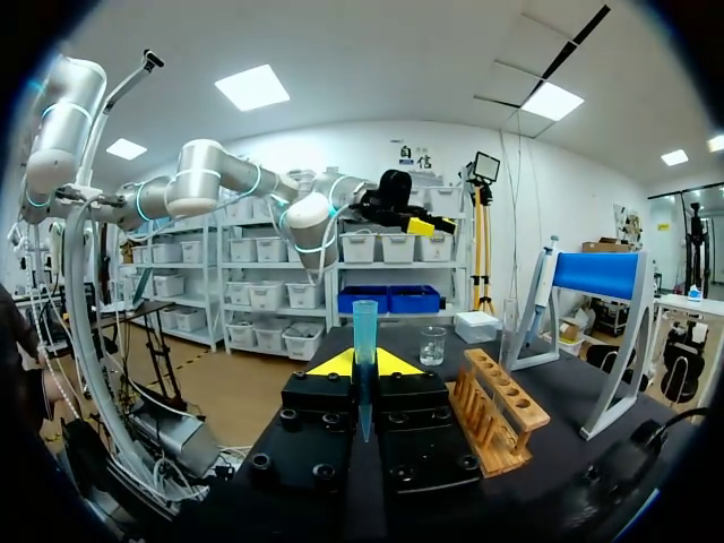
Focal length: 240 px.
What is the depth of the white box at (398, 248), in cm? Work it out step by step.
True size ≈ 24.5 cm
Endpoints: (382, 248), (413, 248)
Size in the image = 413 - 382 = 31 px
Distance from the camera = focal length * true size / size in the image = 240 * 24.5 / 31 = 189.7 cm
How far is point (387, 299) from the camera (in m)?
1.951
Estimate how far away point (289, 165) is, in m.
2.538
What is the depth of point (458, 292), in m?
2.353
